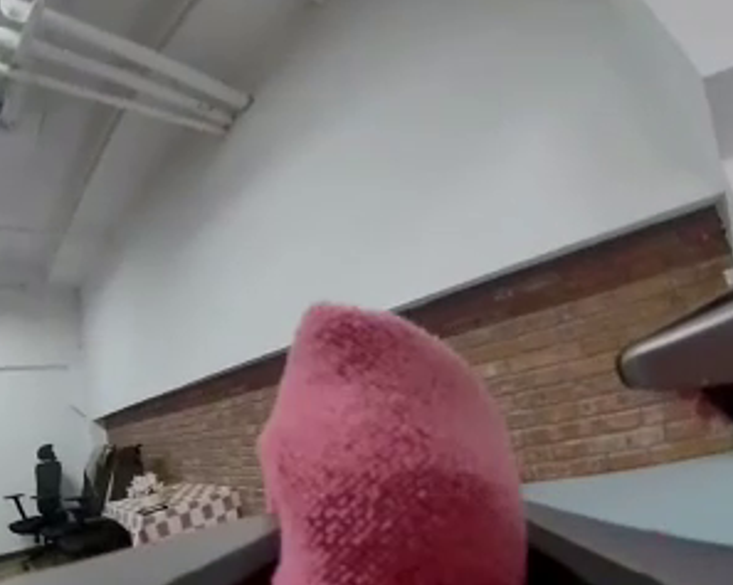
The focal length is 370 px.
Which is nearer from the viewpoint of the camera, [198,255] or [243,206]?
[243,206]

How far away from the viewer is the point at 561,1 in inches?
36.16

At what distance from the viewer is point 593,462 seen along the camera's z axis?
903 mm

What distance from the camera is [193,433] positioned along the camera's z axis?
7.444 feet

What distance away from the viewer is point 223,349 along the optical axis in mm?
1820

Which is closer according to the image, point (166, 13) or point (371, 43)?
point (371, 43)

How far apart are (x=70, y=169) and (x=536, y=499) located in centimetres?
355.5

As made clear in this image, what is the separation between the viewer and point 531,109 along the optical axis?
3.195ft

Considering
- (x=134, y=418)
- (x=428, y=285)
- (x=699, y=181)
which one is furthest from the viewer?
(x=134, y=418)

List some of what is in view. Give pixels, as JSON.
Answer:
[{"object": "cloth", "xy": [398, 544]}]

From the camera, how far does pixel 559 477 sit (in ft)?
3.139

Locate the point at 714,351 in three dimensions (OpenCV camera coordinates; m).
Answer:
(0.146, 0.022, 0.120)

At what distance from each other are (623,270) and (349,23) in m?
1.466

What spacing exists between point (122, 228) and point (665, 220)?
3685 mm

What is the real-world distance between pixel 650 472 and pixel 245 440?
1.852 m

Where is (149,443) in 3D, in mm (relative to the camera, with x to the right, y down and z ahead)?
(-1864, 1251, 2771)

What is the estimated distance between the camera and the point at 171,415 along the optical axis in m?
2.497

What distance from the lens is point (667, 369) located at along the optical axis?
5.31 inches
